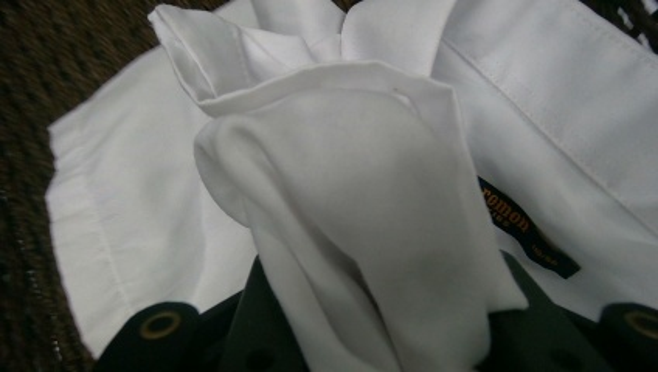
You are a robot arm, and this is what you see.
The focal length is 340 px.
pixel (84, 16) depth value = 17 centimeters
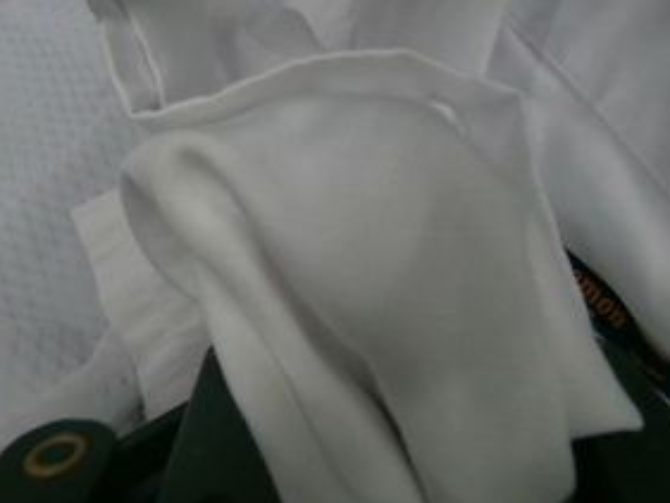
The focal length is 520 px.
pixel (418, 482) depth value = 6 centimeters
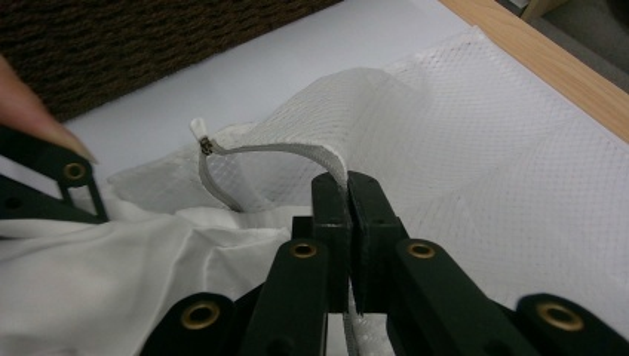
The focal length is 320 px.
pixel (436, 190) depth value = 24 centimeters
